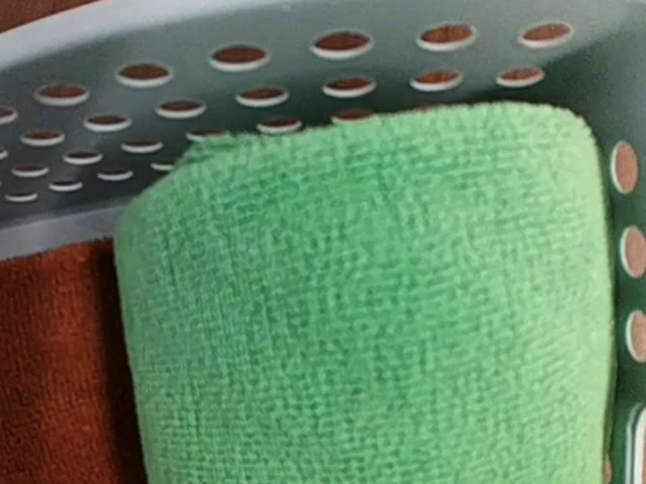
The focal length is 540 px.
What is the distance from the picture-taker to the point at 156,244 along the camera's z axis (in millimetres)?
66

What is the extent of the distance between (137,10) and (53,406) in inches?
2.74

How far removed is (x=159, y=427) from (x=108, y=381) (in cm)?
2.7

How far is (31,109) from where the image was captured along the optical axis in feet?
0.264

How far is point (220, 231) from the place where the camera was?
62 millimetres

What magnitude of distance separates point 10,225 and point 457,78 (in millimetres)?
137

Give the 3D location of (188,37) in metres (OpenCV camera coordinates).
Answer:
(-0.018, -0.028, 0.069)

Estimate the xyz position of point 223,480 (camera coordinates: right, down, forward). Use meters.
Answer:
(-0.013, 0.030, 0.062)

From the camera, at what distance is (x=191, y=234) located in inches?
2.50

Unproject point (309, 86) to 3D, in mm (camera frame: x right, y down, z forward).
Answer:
(-2, -26, 88)

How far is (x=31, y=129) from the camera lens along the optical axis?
89mm

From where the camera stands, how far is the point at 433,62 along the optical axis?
0.265ft

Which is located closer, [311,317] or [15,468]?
[311,317]

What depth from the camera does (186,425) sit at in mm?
64

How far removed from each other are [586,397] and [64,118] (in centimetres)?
9.5

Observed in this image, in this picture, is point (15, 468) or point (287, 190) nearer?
point (287, 190)

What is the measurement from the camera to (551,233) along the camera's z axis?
0.062 metres

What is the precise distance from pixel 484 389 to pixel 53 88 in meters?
0.078

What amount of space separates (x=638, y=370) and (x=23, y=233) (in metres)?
0.166

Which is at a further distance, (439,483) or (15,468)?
(15,468)

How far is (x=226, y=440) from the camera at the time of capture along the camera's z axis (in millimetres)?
62
